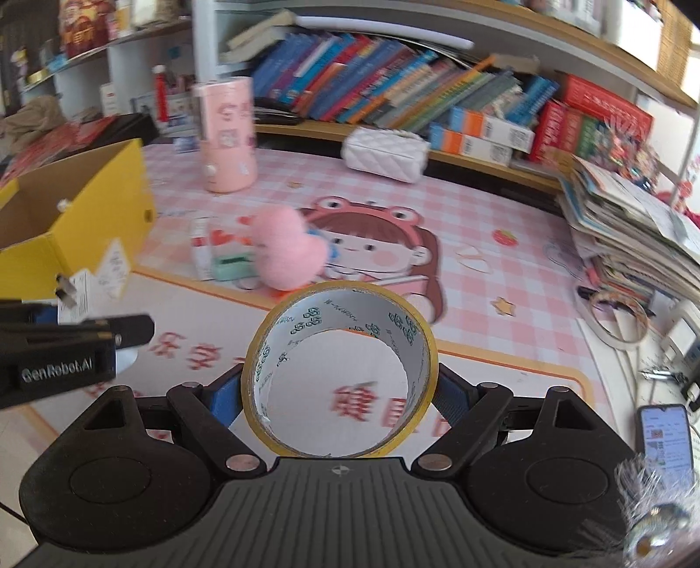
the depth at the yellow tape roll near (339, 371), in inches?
approximately 9.3 in
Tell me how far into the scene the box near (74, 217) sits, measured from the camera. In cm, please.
approximately 19.3 cm
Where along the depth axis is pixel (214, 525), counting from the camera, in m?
approximately 0.038 m
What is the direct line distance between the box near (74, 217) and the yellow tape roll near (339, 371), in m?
approximately 0.247 m
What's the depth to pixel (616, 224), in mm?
approximately 275 mm
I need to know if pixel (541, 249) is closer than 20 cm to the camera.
no
